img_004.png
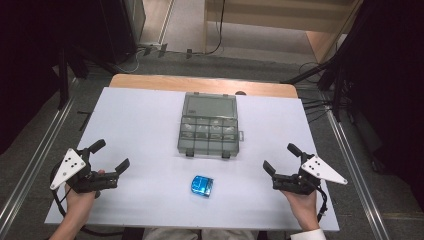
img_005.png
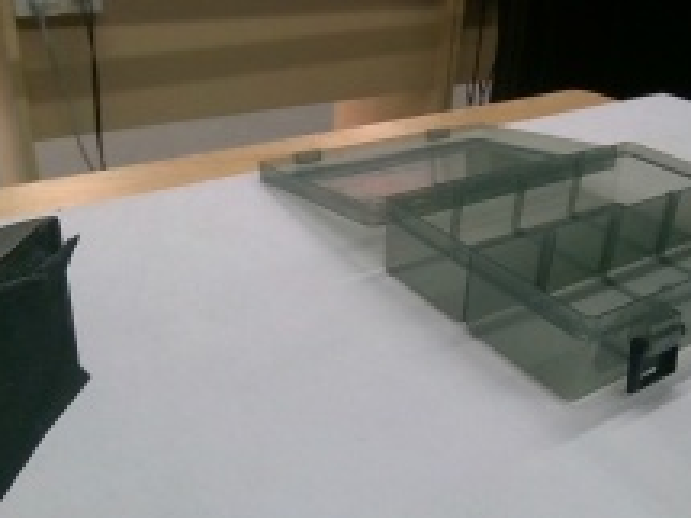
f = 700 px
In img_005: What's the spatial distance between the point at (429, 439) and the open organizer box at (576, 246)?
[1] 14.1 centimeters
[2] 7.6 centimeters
[1]
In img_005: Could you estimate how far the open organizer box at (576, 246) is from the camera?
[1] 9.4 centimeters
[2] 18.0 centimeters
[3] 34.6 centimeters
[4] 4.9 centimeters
[3]
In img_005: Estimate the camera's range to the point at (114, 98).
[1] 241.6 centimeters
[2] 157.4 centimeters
[2]
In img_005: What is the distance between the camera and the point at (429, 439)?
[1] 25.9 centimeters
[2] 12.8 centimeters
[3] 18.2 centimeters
[1]
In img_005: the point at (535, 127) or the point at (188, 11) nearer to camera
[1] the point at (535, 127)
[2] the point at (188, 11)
[1]
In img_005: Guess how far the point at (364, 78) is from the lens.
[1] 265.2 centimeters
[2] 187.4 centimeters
[2]
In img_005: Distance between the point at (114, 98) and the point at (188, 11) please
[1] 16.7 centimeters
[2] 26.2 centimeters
[2]
